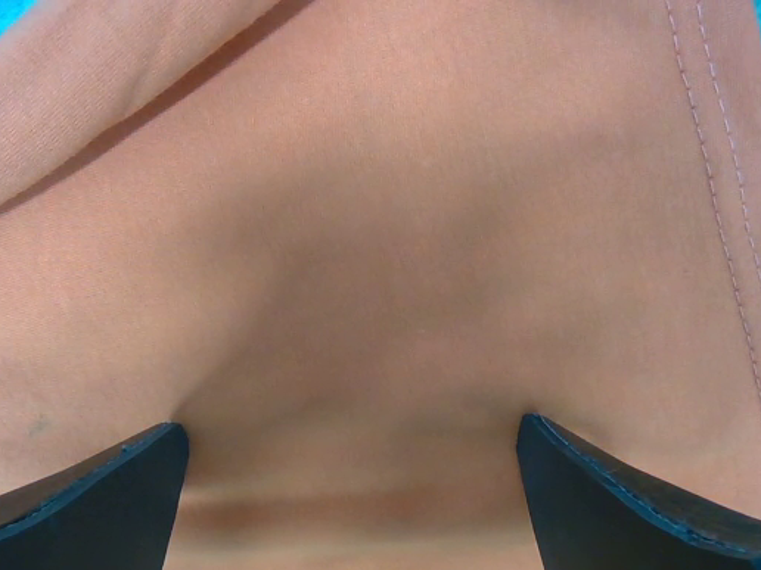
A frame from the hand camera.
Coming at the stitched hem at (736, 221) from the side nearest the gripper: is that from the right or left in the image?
left

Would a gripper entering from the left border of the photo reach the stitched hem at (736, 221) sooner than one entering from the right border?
no

